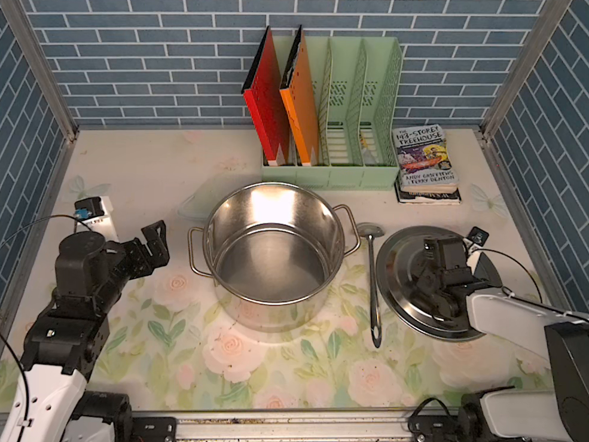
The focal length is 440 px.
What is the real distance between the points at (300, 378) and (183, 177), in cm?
54.6
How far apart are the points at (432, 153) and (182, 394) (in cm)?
79.4
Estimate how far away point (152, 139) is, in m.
1.221
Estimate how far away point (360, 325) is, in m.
0.886
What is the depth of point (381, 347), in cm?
85.5
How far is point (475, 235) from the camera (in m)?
0.817
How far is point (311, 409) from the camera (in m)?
0.796
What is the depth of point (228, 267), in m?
0.964
